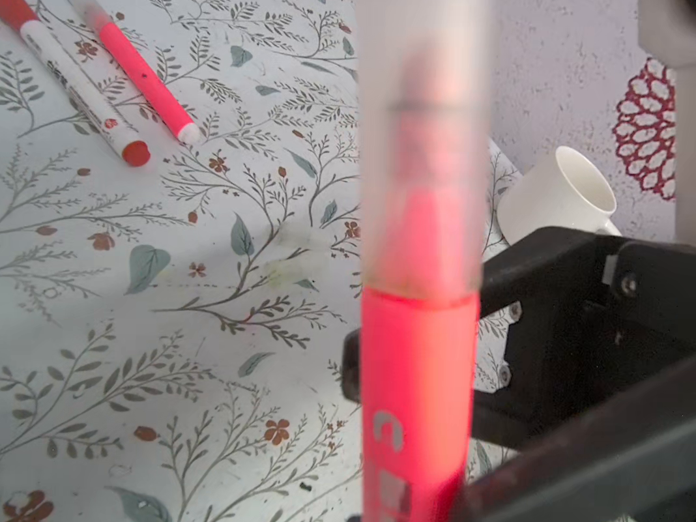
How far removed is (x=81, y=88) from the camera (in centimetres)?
30.2

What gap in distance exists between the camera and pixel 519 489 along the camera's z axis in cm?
5.2

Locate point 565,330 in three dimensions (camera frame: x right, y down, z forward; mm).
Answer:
(64, 19, 121)

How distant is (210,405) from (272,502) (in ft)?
0.188

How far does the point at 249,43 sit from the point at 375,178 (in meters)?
0.434

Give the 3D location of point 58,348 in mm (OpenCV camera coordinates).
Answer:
(-134, 40, 229)

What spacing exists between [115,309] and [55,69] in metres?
0.158

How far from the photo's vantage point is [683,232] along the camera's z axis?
4.26 inches

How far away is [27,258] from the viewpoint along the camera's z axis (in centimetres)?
24.7

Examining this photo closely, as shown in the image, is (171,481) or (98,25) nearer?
(171,481)

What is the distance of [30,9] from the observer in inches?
13.52

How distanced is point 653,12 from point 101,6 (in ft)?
1.304

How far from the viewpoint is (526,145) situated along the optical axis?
1.936 feet

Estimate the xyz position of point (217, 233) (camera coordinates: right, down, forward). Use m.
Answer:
(-0.081, -0.015, 0.302)

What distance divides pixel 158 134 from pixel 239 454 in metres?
0.211

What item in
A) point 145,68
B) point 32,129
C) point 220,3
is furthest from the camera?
point 220,3

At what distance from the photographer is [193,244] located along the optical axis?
291 millimetres

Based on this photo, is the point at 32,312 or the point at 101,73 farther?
the point at 101,73

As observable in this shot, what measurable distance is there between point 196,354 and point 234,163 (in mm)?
146

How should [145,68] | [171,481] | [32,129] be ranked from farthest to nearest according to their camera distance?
1. [145,68]
2. [32,129]
3. [171,481]

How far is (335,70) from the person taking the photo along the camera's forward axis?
47.6 centimetres

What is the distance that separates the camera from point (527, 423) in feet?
0.404

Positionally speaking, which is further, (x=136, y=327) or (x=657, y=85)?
(x=657, y=85)
